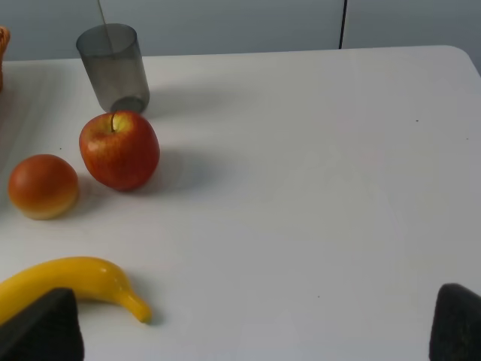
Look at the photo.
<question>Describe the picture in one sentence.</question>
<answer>A banana, two round reddish fruits and a grey translucent cup sit on the left side of a white table, with dark gripper tips at the lower edges.</answer>
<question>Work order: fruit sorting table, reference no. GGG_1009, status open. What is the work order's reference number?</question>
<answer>The reference number is GGG_1009.</answer>
<question>What gripper opening do I need for the small round orange-red fruit at (x=42, y=186)?</question>
<answer>Just about 6.4 centimetres.</answer>
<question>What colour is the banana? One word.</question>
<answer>Yellow</answer>
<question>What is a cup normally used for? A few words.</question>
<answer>Holding drinks</answer>
